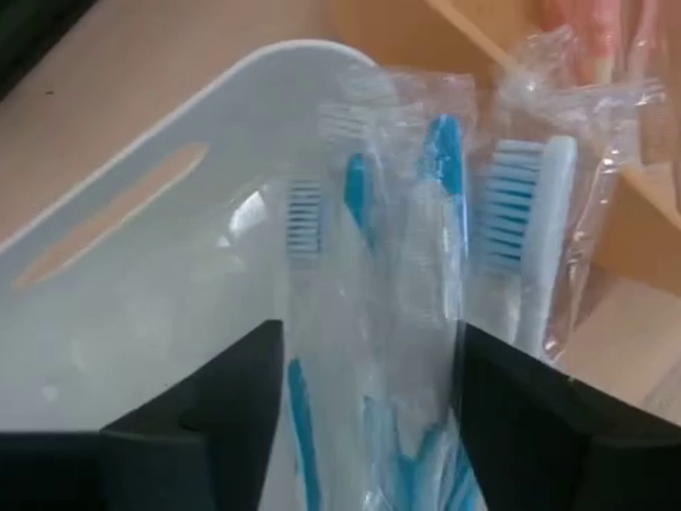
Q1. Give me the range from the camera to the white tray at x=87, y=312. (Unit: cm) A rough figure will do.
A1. 16 cm

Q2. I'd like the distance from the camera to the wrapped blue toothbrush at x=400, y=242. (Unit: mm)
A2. 96 mm

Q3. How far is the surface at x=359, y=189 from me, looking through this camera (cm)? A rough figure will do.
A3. 10 cm

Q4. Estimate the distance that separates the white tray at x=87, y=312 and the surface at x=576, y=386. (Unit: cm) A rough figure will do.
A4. 16 cm

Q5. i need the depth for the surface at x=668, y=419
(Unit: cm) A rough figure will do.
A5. 20 cm

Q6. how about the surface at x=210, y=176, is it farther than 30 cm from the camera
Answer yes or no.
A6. no

